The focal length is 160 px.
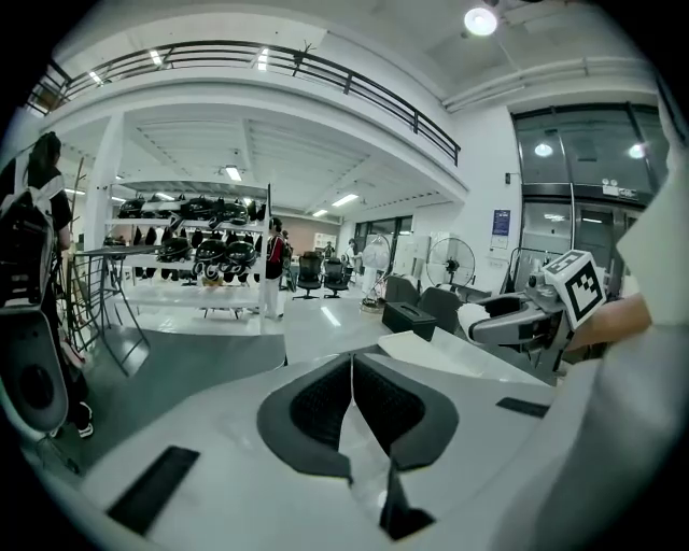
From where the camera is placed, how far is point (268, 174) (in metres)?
3.071

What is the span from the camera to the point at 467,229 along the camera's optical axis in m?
2.632

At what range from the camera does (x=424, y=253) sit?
3054 millimetres

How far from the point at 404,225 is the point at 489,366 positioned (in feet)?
14.594

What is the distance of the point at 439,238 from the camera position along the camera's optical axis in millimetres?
2859

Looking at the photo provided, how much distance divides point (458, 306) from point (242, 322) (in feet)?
8.103

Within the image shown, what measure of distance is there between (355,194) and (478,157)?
8.726ft

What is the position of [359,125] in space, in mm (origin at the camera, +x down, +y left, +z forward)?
(-1732, -133, 1473)

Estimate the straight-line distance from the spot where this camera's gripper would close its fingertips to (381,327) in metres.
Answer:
0.592

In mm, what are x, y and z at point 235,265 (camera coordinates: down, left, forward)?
(-101, 1057, 1360)

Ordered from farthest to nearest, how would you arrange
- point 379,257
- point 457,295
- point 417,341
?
point 457,295 > point 379,257 > point 417,341

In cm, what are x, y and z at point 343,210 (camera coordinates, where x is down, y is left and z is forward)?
(-195.5, 10.1, 464.5)

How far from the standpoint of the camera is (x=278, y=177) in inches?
125.47

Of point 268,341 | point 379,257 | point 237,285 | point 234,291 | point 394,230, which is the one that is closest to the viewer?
point 379,257

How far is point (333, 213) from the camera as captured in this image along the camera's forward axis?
470.0 cm

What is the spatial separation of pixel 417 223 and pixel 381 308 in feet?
11.682

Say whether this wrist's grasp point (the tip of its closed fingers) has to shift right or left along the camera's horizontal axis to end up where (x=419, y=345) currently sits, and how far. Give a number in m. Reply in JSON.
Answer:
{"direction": "right", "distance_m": 0.186}

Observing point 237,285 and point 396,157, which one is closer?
point 396,157

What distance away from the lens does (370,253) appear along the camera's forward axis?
74.7 centimetres

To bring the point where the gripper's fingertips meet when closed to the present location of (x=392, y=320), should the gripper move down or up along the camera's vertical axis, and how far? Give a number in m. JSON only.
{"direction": "down", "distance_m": 0.128}

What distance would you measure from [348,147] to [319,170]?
38.65 inches

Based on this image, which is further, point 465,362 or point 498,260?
point 498,260

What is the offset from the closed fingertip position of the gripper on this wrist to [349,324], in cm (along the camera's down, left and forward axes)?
(14.9, 0.0, 55.1)

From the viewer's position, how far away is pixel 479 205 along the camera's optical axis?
238.8 cm

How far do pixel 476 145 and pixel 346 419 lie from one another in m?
4.360

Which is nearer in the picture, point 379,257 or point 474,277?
point 379,257

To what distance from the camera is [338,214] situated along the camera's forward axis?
4.686 meters
